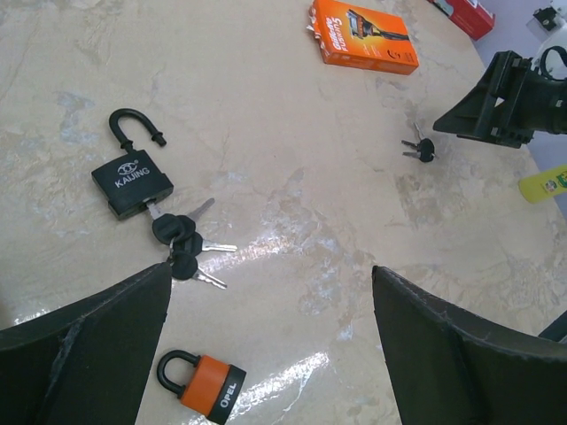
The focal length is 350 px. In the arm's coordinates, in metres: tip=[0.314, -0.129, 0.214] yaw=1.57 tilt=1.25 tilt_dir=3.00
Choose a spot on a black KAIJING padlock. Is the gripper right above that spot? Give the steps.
Black KAIJING padlock: at (130, 181)
Spot straight below the gripper: (193, 316)
Error right in the image ≈ -0.072 m
Error up in the image ≈ 0.110 m
Image right, in the arm's axes = (cos(yaw), sin(yaw)) = (cos(1.57), sin(1.57)) = (0.001, 1.000)
Image up, in the arm's axes = (-sin(yaw), cos(yaw)) = (-1.000, 0.001)
Move = error right × image right + error up × image up = -0.072 × (0.001, 1.000) + 0.110 × (-1.000, 0.001) = (-0.110, -0.072) m
Goal = tip + move = (0.314, -0.129) + (-0.110, -0.072) = (0.204, -0.201) m
Distance to move = √((-0.110)² + (-0.072)²) = 0.131 m
Lined up (within 0.02 m)? 0.131 ≥ 0.02, so no
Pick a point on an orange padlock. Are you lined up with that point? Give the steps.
Orange padlock: at (211, 393)
Spot straight below the gripper: (193, 316)
Error right in the image ≈ 0.017 m
Error up in the image ≈ -0.064 m
Image right, in the arm's axes = (cos(yaw), sin(yaw)) = (cos(1.57), sin(1.57)) = (0.001, 1.000)
Image up, in the arm's axes = (-sin(yaw), cos(yaw)) = (-1.000, 0.001)
Move = error right × image right + error up × image up = 0.017 × (0.001, 1.000) + (-0.064) × (-1.000, 0.001) = (0.064, 0.017) m
Goal = tip + move = (0.314, -0.129) + (0.064, 0.017) = (0.378, -0.112) m
Distance to move = √(0.064² + 0.017²) = 0.066 m
Lined up (within 0.02 m)? 0.066 ≥ 0.02, so no
